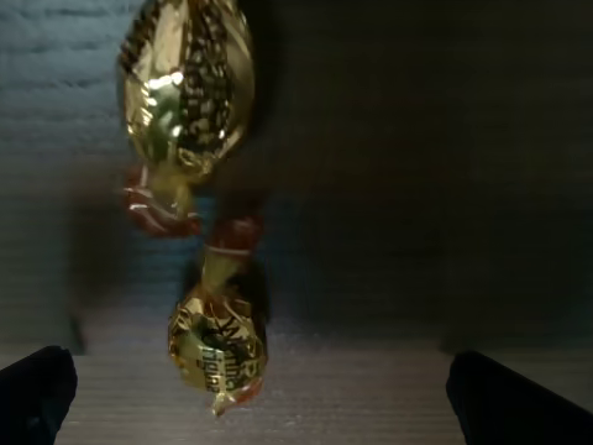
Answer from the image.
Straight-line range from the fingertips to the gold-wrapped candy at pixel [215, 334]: 2 centimeters.
